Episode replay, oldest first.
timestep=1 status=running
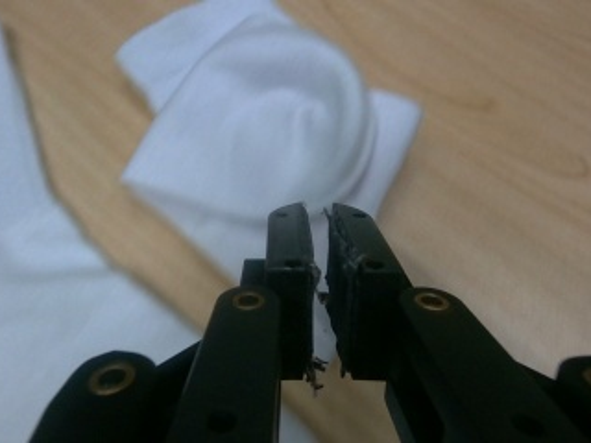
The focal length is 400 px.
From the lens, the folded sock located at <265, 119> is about 13cm away.
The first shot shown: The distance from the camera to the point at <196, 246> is 14cm.
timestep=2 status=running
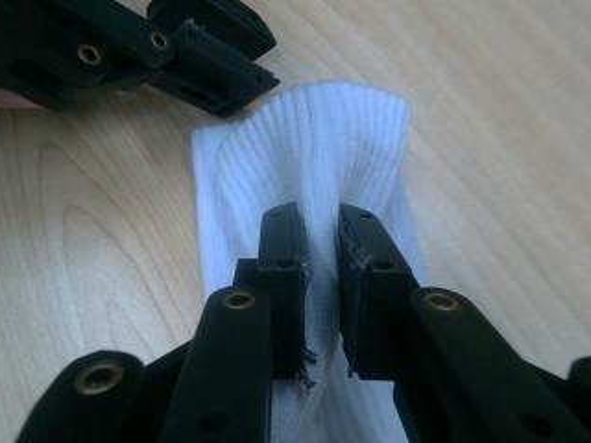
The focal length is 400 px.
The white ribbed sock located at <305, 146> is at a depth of 10cm.
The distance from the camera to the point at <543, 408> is 5cm.
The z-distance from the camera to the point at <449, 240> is 14cm.
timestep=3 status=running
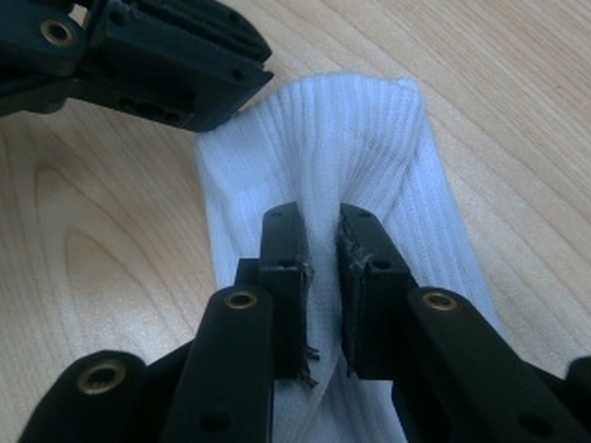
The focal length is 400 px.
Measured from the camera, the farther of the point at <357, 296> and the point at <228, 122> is the point at <228, 122>.
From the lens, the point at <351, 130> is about 10cm away.
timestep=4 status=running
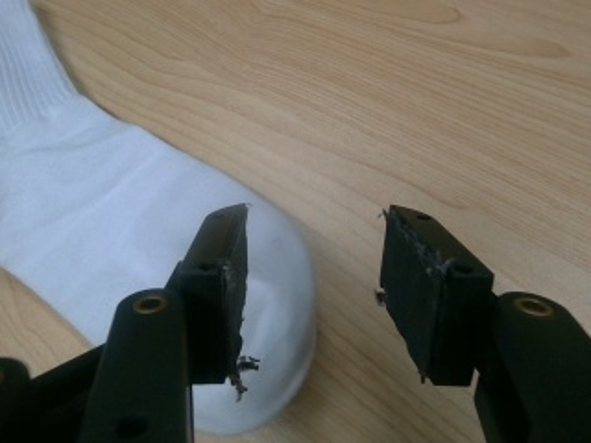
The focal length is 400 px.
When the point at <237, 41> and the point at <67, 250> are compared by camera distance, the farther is the point at <237, 41>.
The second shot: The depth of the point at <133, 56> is 10cm.
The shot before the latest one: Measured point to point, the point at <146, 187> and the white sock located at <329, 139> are 7cm apart.
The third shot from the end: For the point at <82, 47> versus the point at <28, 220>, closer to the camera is the point at <82, 47>.
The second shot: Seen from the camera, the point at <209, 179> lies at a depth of 13cm.
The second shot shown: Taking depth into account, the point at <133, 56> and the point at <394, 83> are 10cm apart.
